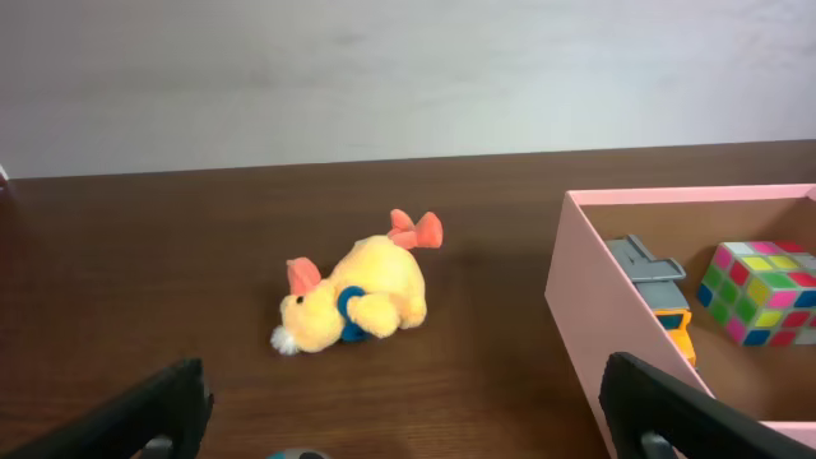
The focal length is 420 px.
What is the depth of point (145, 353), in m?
0.32
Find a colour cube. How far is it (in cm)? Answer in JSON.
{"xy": [757, 288], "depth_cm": 29.2}
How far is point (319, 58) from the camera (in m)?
0.54
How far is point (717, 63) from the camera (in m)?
0.57
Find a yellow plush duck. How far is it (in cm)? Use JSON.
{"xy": [347, 306], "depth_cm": 29.7}
